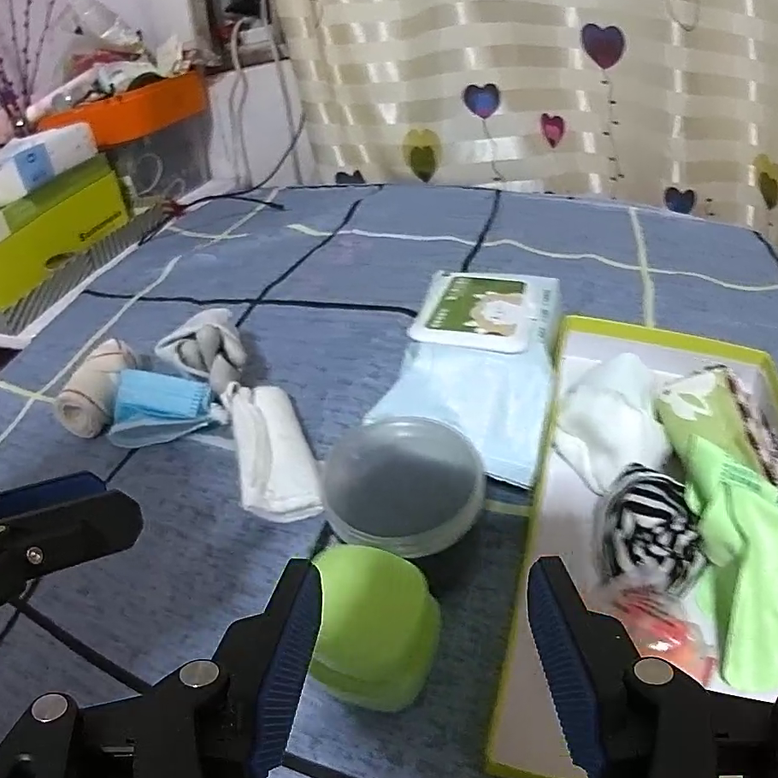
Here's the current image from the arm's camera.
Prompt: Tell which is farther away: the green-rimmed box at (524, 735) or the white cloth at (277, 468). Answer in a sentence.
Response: For the green-rimmed box at (524, 735) versus the white cloth at (277, 468), the deeper object is the white cloth.

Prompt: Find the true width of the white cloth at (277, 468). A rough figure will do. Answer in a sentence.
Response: The width across the white cloth at (277, 468) works out to 0.04m.

